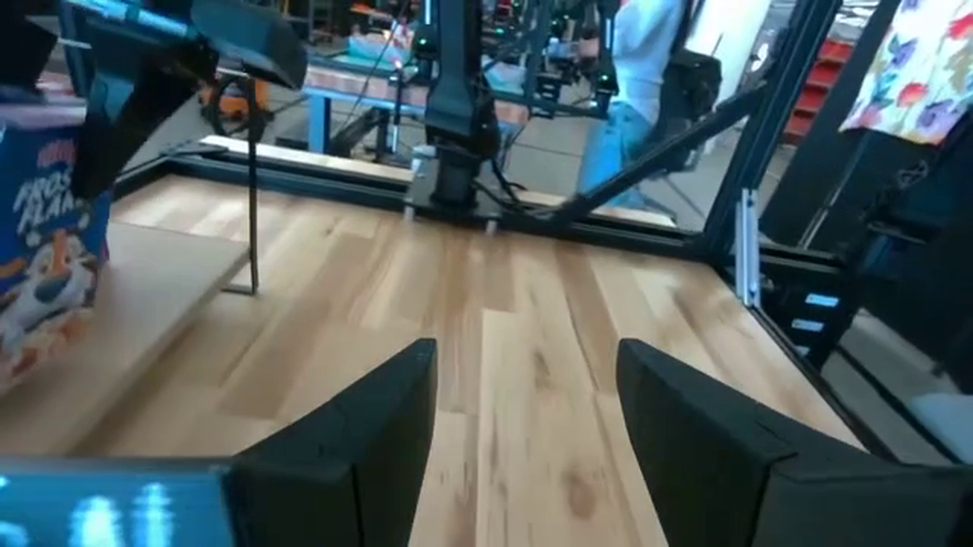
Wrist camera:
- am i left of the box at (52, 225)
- No.
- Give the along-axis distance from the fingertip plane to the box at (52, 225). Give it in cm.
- Approximately 11.8 cm.
